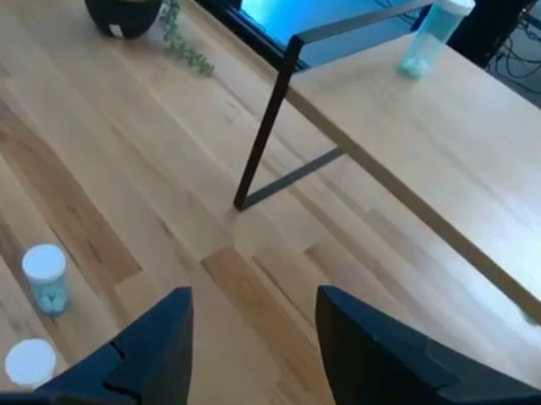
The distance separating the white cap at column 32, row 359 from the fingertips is 19 centimetres.
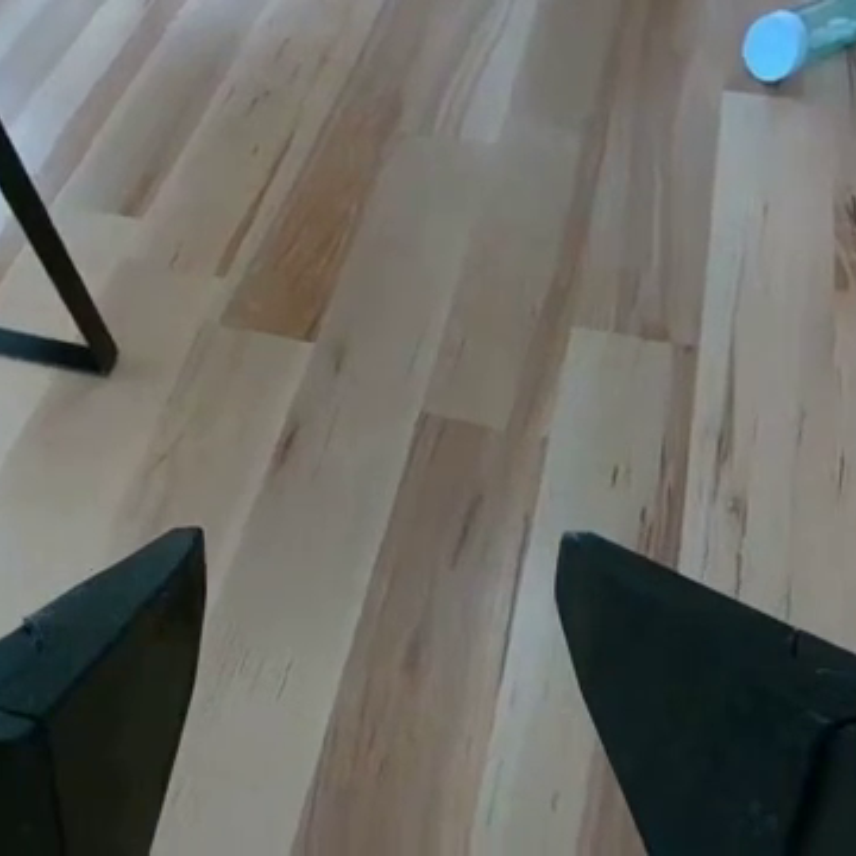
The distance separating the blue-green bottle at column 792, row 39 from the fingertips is 33 centimetres.
